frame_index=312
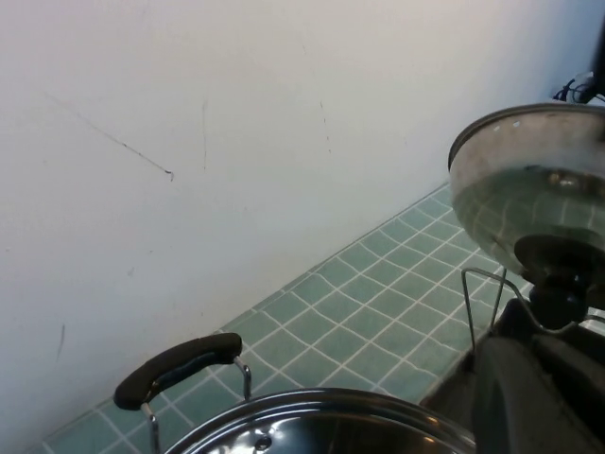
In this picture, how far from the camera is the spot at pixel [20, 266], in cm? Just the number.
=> 38.3
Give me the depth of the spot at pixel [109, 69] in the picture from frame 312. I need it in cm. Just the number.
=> 37.0
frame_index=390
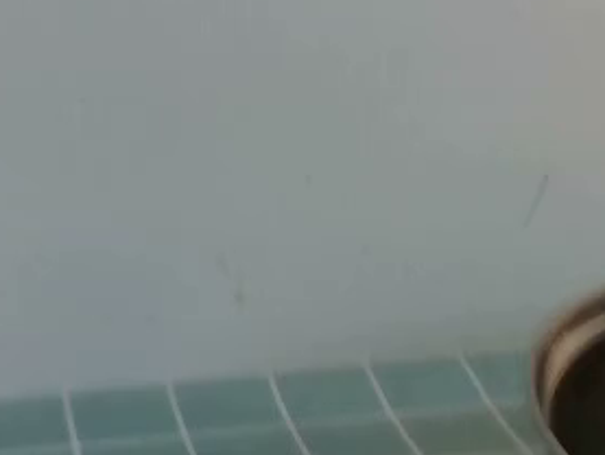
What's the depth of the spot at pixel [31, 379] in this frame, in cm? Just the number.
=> 59.5
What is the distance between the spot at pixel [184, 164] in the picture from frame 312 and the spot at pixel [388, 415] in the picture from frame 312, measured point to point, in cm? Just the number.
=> 24.3
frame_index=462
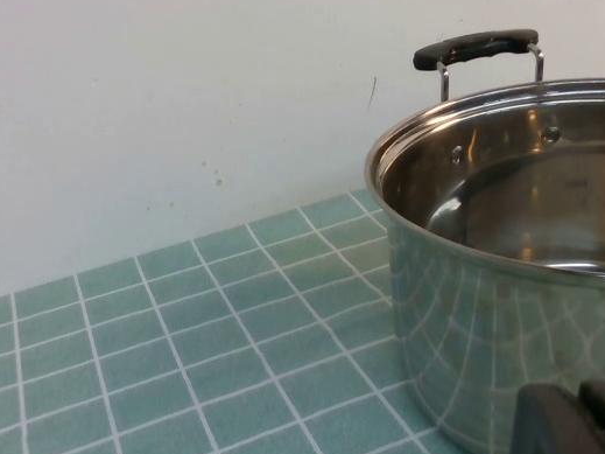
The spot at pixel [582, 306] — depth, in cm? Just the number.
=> 27.1
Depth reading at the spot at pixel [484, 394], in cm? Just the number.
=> 32.2
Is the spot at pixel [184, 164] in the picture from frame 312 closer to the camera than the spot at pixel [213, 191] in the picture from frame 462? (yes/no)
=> yes
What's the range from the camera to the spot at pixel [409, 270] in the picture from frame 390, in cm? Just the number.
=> 63.0
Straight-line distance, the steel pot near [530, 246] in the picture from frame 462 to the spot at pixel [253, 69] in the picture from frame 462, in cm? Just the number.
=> 24.3
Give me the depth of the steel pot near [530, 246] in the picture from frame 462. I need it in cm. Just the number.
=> 46.4
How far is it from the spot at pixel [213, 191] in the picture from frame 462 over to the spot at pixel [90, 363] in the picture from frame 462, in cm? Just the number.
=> 18.2
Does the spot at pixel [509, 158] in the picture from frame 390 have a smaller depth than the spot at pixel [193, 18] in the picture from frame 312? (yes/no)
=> no
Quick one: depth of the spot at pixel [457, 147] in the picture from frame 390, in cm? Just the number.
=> 60.8
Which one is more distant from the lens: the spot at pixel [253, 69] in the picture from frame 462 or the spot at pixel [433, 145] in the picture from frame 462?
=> spot at pixel [253, 69] in the picture from frame 462
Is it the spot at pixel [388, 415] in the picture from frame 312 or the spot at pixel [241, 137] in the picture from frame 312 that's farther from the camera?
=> spot at pixel [241, 137] in the picture from frame 312
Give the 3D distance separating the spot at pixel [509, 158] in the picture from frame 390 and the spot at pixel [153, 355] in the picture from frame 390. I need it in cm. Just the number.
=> 18.9
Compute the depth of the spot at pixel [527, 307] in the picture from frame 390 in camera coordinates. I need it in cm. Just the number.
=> 65.9
